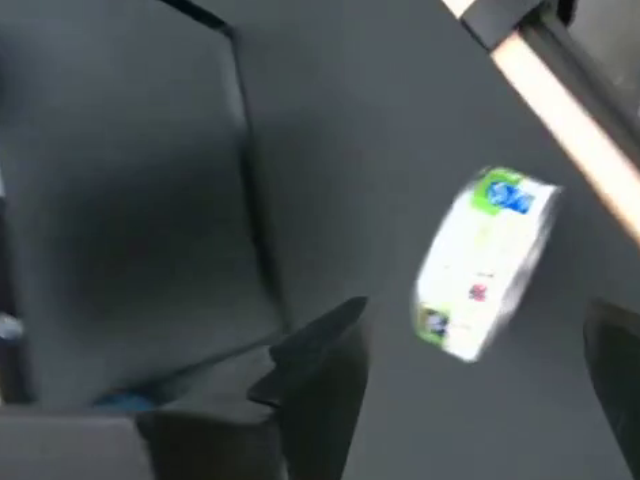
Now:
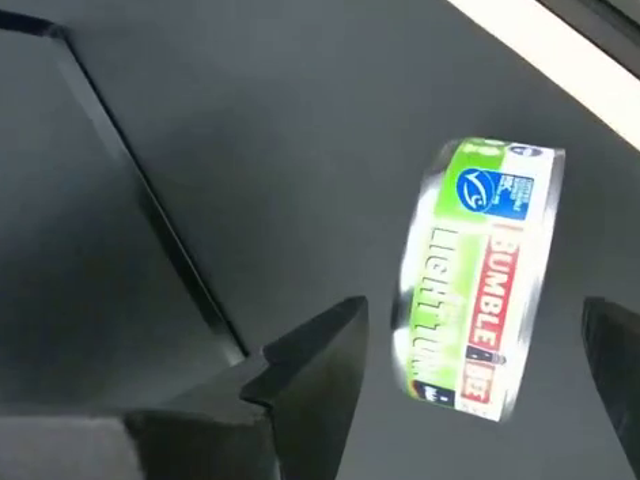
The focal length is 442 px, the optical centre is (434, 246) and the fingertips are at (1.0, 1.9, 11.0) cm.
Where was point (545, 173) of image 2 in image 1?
[544, 196]
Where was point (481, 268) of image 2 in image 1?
[492, 236]
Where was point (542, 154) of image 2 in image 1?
[546, 186]
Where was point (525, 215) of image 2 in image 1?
[525, 213]
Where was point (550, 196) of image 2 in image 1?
[545, 211]
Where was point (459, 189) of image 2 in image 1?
[487, 192]
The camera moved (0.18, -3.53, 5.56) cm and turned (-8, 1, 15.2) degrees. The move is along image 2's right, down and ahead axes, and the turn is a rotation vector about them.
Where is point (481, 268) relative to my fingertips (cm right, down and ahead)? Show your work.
Match in image 1: (492, 236)
Lens distortion: small
Without the rotation = (492, 236) rotated by (8, -1, -15.2) degrees = (472, 160)
Disparity in y = 160 − 268 = -108 px
Pixels from centre = 160 − 246 = -86 px
Depth = (focal length × move down − pixels from centre × move ahead) / disparity = (442 × (-3.53) − (-86) × 5.56) / (-108) = (-1560.26 − (-478.16)) / (-108) = -1082.1 / (-108) = 10.0 cm
Right of the camera = (x − centre x) × depth / focal length = (481 − 434) × 10.0 / 442 = 1.1 cm
Down from the camera = (y − centre y) × depth / focal length = (268 − 246) × 10.0 / 442 = 0.5 cm
From the fingertips = (right, down, depth) − fingertips = (1.1, 0.5, 10.0) − (1.0, 1.9, 11.0) = (0.1, -1.4, -1.0) cm
Between the fingers? maybe
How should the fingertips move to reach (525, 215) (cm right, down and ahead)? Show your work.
Match in image 1: (525, 213)
Lens distortion: small
Without the rotation = (525, 213) rotated by (8, -1, -15.2) degrees = (499, 128)
Disparity in y = 128 − 215 = -87 px
Pixels from centre = 128 − 246 = -118 px
Depth = (focal length × move down − pixels from centre × move ahead) / disparity = (442 × (-3.53) − (-118) × 5.56) / (-87) = (-1560.26 − (-656.08)) / (-87) = -904.18 / (-87) = 10.4 cm
Right of the camera = (x − centre x) × depth / focal length = (525 − 434) × 10.4 / 442 = 2.1 cm
Down from the camera = (y − centre y) × depth / focal length = (215 − 246) × 10.4 / 442 = -0.7 cm
From the fingertips = (right, down, depth) − fingertips = (2.1, -0.7, 10.4) − (1.0, 1.9, 11.0) = (1.1, -2.6, -0.6) cm
Between the fingers? no
